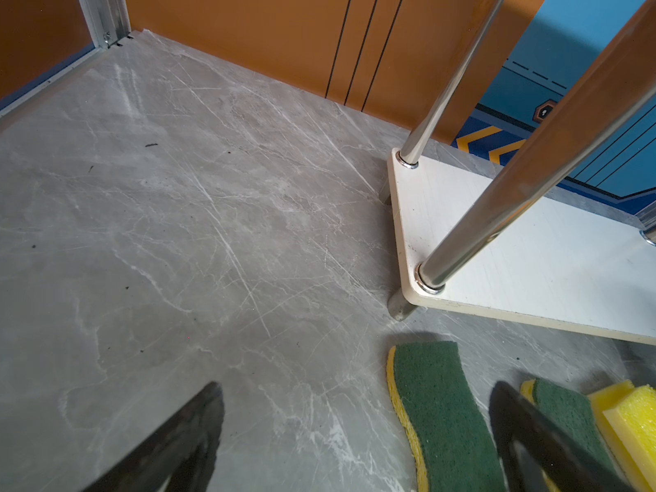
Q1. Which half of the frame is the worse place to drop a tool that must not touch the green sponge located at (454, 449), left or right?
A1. Right

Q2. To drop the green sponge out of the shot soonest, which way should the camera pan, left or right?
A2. Left

